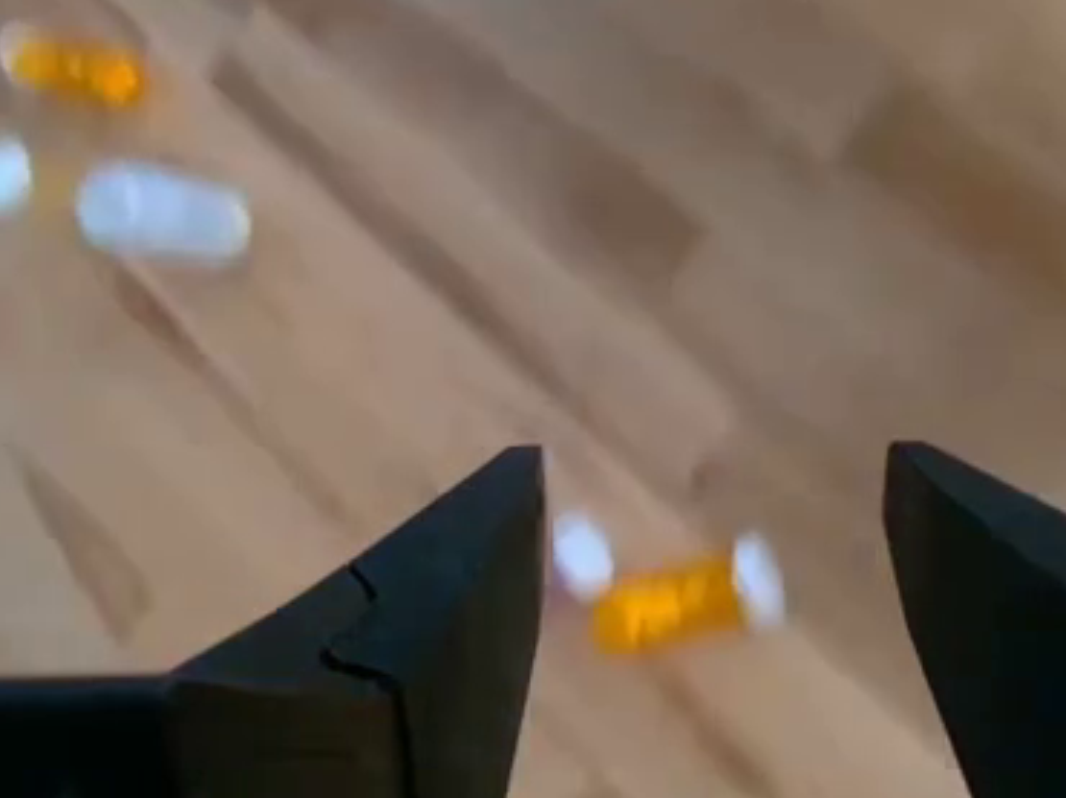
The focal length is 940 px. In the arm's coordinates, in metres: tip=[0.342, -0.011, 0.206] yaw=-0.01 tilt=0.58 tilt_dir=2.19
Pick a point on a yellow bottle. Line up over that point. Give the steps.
Yellow bottle: pixel (76, 70)
Where the gripper would land: (908, 433)
Gap right in the picture ~ -0.356 m
Gap up in the picture ~ 0.160 m
Picture right, in the arm's axes = (cos(yaw), sin(yaw)) = (cos(-0.01), sin(-0.01)) = (1.000, -0.010)
Picture up, in the arm's axes = (-sin(yaw), cos(yaw)) = (0.010, 1.000)
Move = gap right * picture right + gap up * picture up = -0.356 * (1.000, -0.010) + 0.160 * (0.010, 1.000) = (-0.354, 0.164) m
Target = tip + move = (0.342, -0.011) + (-0.354, 0.164) = (-0.012, 0.153) m
Distance to move = sqrt((-0.354)**2 + 0.164**2) = 0.390 m
Already lined up (within 0.02 m)? 0.390 >= 0.02, so no
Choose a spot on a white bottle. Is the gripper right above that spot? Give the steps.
White bottle: pixel (157, 214)
Where the gripper would land: (908, 433)
Gap right in the picture ~ -0.269 m
Gap up in the picture ~ 0.082 m
Picture right, in the arm's axes = (cos(yaw), sin(yaw)) = (cos(-0.01), sin(-0.01)) = (1.000, -0.010)
Picture up, in the arm's axes = (-sin(yaw), cos(yaw)) = (0.010, 1.000)
Move = gap right * picture right + gap up * picture up = -0.269 * (1.000, -0.010) + 0.082 * (0.010, 1.000) = (-0.268, 0.085) m
Target = tip + move = (0.342, -0.011) + (-0.268, 0.085) = (0.074, 0.074) m
Distance to move = sqrt((-0.268)**2 + 0.085**2) = 0.281 m
Lined up (within 0.02 m)? 0.281 >= 0.02, so no
